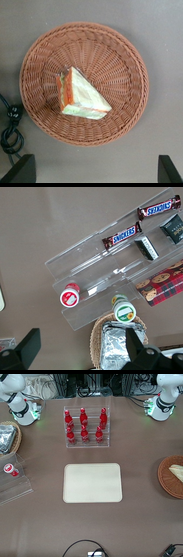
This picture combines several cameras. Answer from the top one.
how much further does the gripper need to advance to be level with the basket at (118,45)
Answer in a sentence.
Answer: Measured along the approach axis, the fingertips are short of the basket at (118,45) by 0.328 m.
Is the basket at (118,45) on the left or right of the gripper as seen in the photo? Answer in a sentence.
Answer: To line up with the basket at (118,45), the gripper must shift right.
